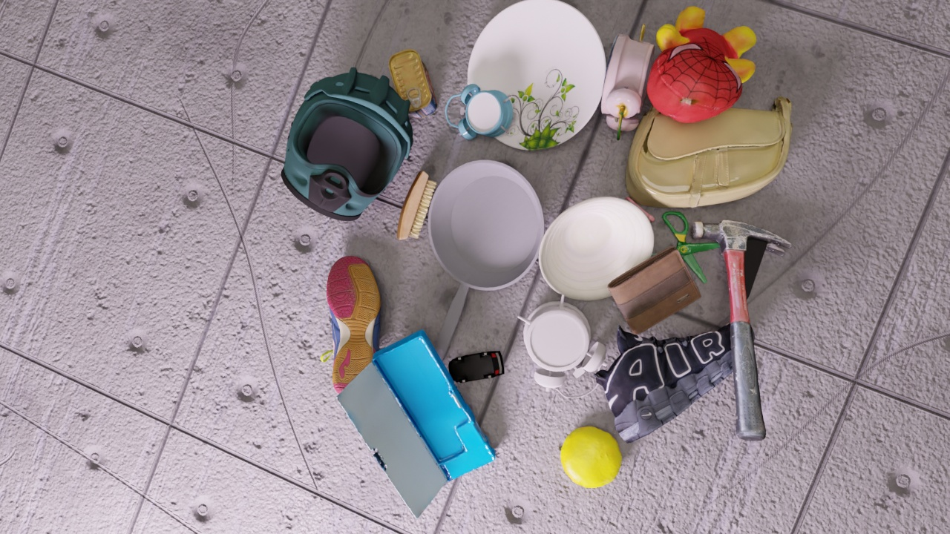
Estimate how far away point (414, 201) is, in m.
1.09
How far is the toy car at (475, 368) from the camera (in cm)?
108.9
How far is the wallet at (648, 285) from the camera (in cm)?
103.8
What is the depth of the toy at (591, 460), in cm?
105.5
